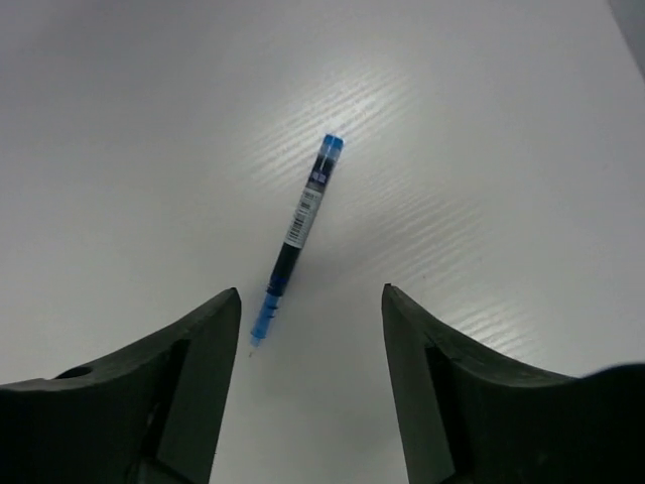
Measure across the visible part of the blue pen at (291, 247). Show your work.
True size ≈ 11.9 cm
Opposite edges: (253, 346), (335, 136)
Size in pixels = √((335 - 253)² + (346 - 136)²) = 225 px
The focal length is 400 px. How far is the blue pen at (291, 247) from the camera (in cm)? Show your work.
Distance = focal length · true size / size in pixels = 400 · 11.9 / 225 = 21.2 cm
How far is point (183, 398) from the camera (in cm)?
9.1
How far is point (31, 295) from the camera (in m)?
0.22
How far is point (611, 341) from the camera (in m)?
0.21
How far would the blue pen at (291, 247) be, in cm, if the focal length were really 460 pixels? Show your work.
Distance = focal length · true size / size in pixels = 460 · 11.9 / 225 = 24.3 cm
